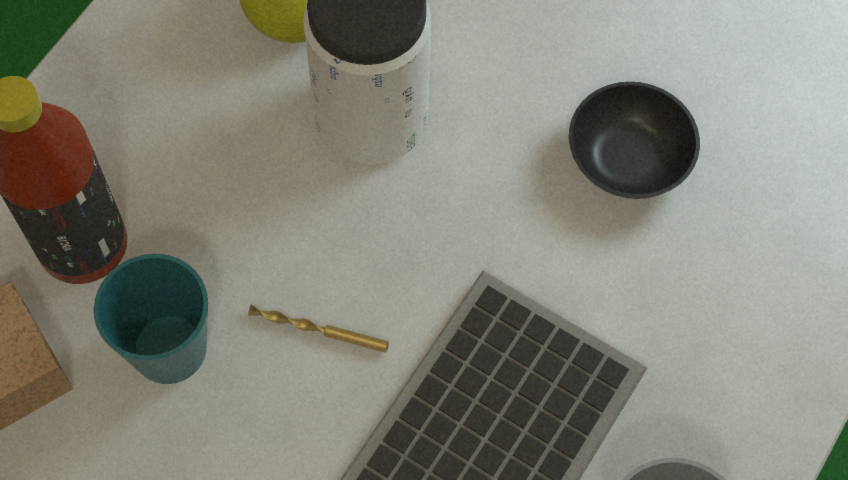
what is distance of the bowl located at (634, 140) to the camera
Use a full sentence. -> The camera's distance to the bowl located at (634, 140) comes out to 105.3 centimeters.
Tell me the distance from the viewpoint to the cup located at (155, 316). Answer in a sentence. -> From the lens, the cup located at (155, 316) is about 98.8 centimeters away.
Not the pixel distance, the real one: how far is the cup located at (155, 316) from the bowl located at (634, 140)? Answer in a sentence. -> The estimated distance from the bowl located at (634, 140) to the cup located at (155, 316) is 36.3 centimeters.
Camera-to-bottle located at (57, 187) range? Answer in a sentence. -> The bottle located at (57, 187) is at a depth of 87.8 centimeters.
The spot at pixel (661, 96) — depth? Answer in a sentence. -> Along the camera's viewing axis, the spot at pixel (661, 96) is 104.3 centimeters out.
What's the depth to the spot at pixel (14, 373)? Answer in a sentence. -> The camera is separated from the spot at pixel (14, 373) by 92.8 centimeters.
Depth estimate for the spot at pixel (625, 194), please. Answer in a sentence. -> The photo places the spot at pixel (625, 194) at a depth of 100.7 centimeters.
